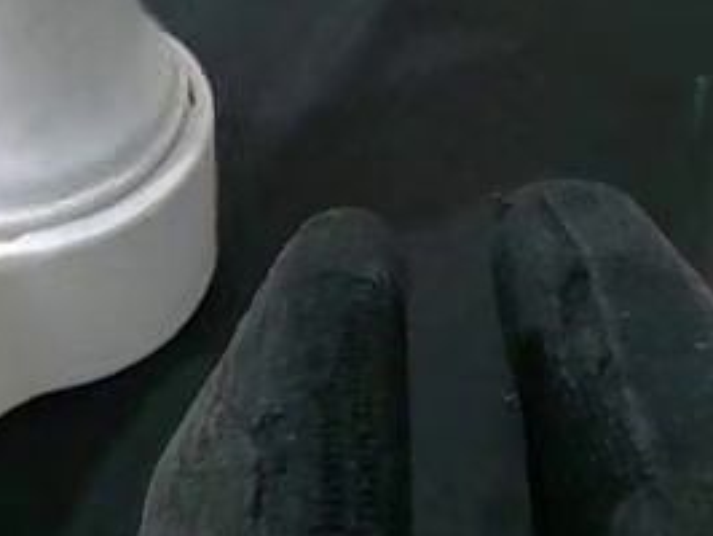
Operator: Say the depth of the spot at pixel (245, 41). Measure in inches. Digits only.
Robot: 11.2
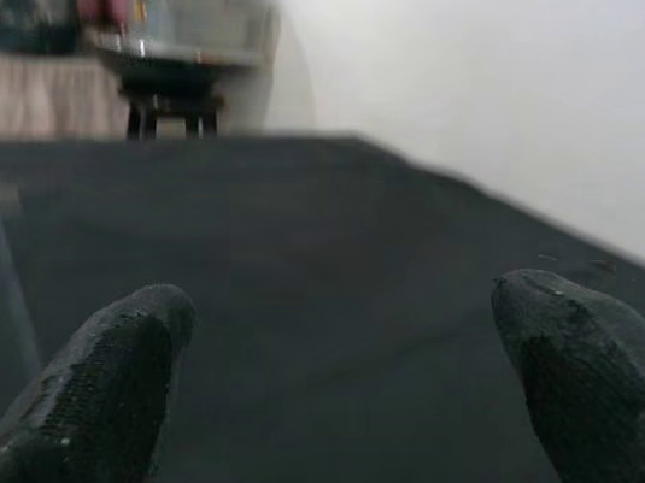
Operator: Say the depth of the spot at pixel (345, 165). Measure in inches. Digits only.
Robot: 33.0
